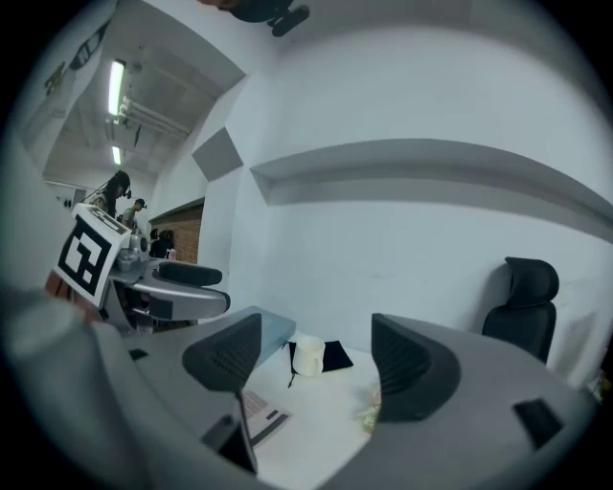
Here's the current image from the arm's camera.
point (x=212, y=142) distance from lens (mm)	562
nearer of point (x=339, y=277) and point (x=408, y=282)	point (x=408, y=282)
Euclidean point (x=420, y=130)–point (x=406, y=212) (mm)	284
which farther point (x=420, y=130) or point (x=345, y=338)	point (x=345, y=338)
